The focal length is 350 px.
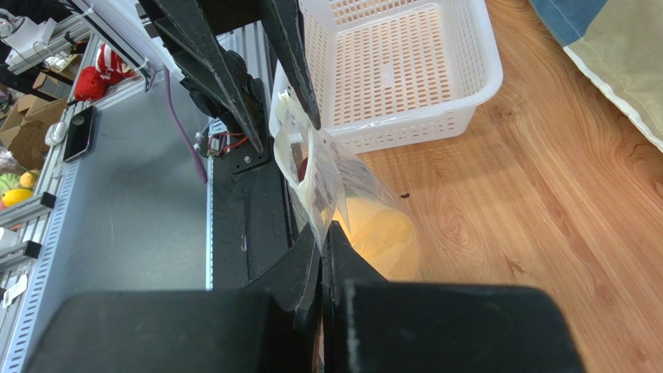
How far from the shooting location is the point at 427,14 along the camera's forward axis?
57.0 cm

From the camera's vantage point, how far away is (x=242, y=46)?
694 mm

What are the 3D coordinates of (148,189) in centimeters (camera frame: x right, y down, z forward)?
(-32.9, 0.5, 61.6)

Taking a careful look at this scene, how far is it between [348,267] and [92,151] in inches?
33.38

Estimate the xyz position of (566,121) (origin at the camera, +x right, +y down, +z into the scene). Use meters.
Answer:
(0.273, -0.075, 0.409)

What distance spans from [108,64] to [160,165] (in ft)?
1.320

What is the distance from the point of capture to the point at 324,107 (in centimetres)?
54.4

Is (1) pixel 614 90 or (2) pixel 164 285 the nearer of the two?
(1) pixel 614 90

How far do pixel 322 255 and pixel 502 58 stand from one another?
1.604 feet

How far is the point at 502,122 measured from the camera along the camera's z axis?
0.437 metres

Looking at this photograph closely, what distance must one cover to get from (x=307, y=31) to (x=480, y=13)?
0.890 ft

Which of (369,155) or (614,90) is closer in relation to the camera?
(614,90)

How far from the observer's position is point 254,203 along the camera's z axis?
20.11 inches

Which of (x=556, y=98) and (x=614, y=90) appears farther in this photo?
(x=556, y=98)

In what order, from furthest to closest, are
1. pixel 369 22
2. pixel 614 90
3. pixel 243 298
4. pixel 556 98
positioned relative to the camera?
pixel 369 22
pixel 556 98
pixel 614 90
pixel 243 298

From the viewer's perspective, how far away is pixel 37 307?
1.882 feet

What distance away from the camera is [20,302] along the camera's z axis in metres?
0.596

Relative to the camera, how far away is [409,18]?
581 millimetres

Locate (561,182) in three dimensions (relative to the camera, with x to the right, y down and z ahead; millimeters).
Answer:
(247, -4, 379)

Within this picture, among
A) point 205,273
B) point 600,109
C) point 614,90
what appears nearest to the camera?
point 614,90

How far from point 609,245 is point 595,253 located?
0.015 meters

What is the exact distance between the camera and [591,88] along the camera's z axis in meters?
0.417

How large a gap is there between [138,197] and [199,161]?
136mm
